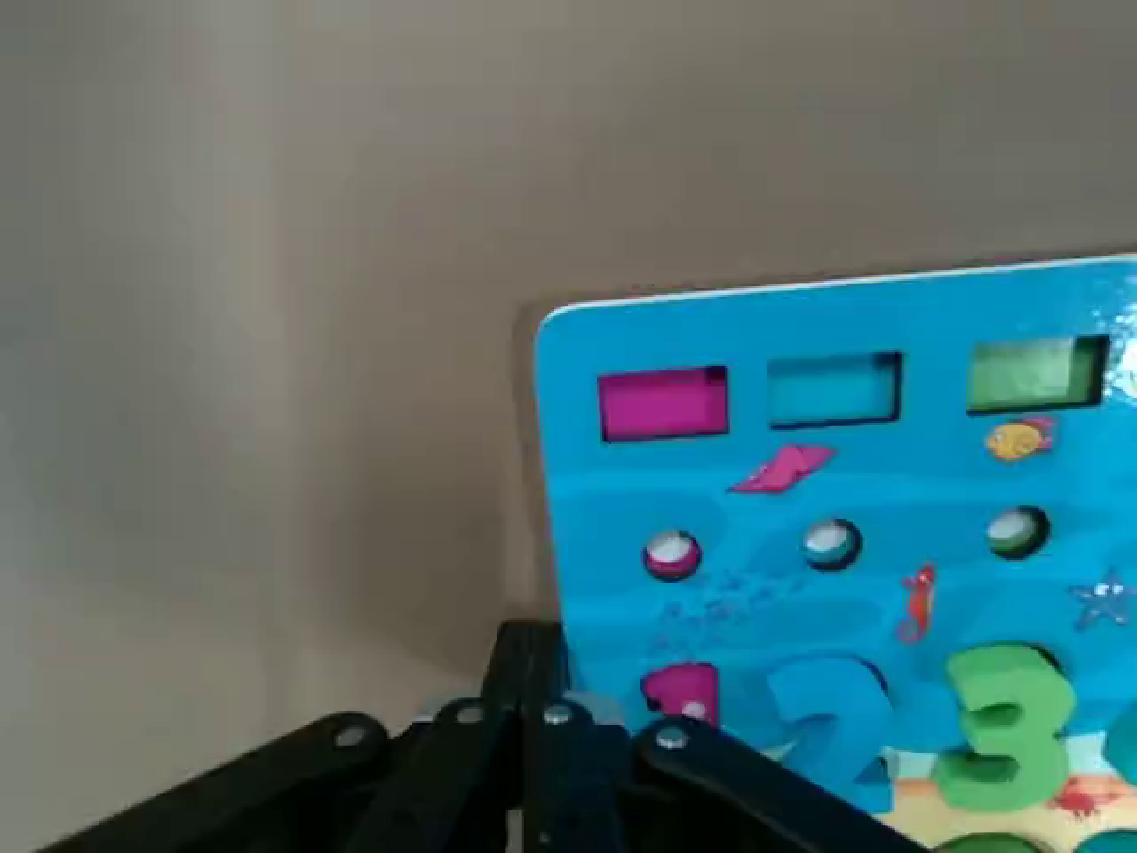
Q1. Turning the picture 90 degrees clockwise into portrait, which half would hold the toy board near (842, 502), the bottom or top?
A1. bottom

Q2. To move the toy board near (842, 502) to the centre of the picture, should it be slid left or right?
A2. left

